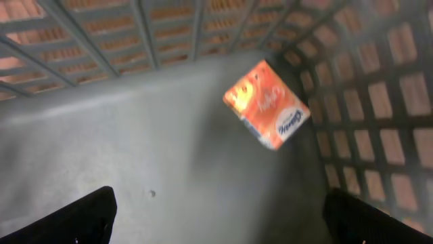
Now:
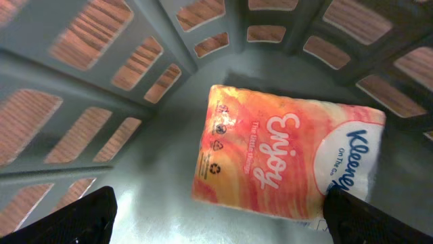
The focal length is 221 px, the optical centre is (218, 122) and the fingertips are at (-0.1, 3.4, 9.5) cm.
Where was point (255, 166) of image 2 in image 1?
[259, 99]
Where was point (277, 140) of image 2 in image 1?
[272, 95]
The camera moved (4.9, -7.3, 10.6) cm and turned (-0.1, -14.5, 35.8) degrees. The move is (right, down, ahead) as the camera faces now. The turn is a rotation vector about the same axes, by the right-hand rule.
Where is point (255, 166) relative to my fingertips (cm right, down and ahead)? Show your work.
Same point in image 1: (259, 99)
Lens distortion: small
With the camera's turn undone = (259, 99) rotated by (0.1, 14.5, -35.8) degrees = (293, 58)
Parallax in y = 58 − 166 = -108 px
Pixels from centre = 58 − 122 = -64 px
Depth = (focal length × move down − pixels from centre × move ahead) / parallax = (221 × (-7.3) − (-64) × 10.6) / (-108) = (-1613.3 − (-678.4)) / (-108) = -934.9 / (-108) = 8.7 cm
Right of the camera = (x − centre x) × depth / focal length = (255 − 218) × 8.7 / 221 = 1.5 cm
Down from the camera = (y − centre y) × depth / focal length = (166 − 122) × 8.7 / 221 = 1.7 cm
Offset = (right, down, depth) − fingertips = (1.5, 1.7, 8.7) − (-0.1, 3.4, 9.5) = (1.6, -1.7, -0.8) cm
Between the fingers? no
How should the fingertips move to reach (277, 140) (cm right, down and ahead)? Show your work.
Same point in image 1: (272, 95)
Lens distortion: small
With the camera's turn undone = (272, 95) rotated by (0.1, 14.5, -35.8) degrees = (303, 46)
Parallax in y = 46 − 140 = -94 px
Pixels from centre = 46 − 122 = -76 px
Depth = (focal length × move down − pixels from centre × move ahead) / parallax = (221 × (-7.3) − (-76) × 10.6) / (-94) = (-1613.3 − (-805.6)) / (-94) = -807.7 / (-94) = 8.6 cm
Right of the camera = (x − centre x) × depth / focal length = (277 − 218) × 8.6 / 221 = 2.3 cm
Down from the camera = (y − centre y) × depth / focal length = (140 − 122) × 8.6 / 221 = 0.7 cm
Offset = (right, down, depth) − fingertips = (2.3, 0.7, 8.6) − (-0.1, 3.4, 9.5) = (2.4, -2.7, -0.9) cm
Between the fingers? no
